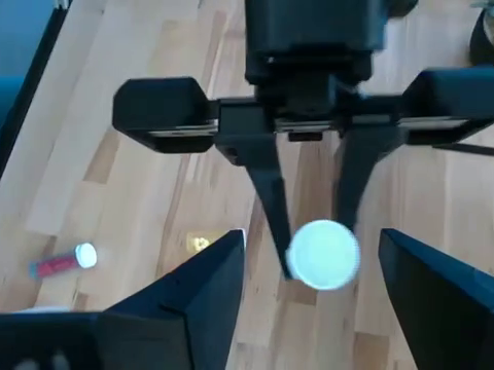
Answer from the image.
To land the fingertips on the white cap located at column 321, row 255, translate the gripper 0.1 inches to the right, 0.7 inches down and 0.8 inches forward.
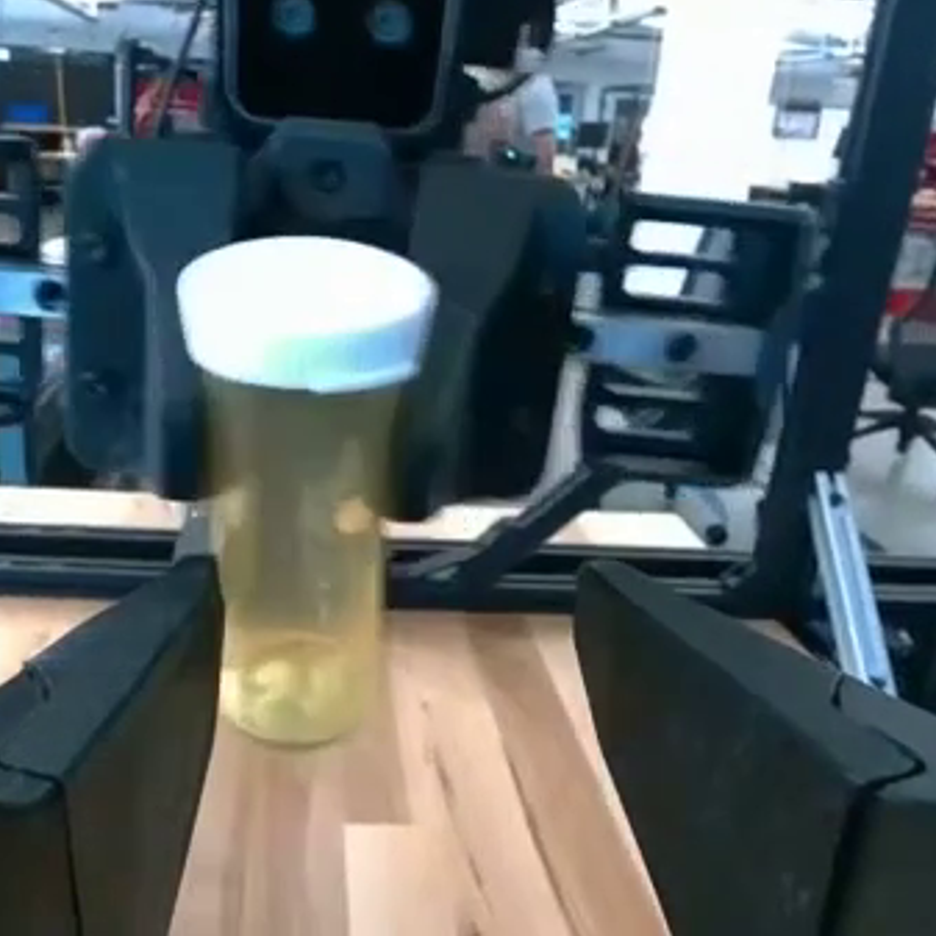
To land the fingertips on the bottle located at column 295, row 506, translate the gripper 0.6 inches to the left, 0.5 inches up and 0.1 inches forward.
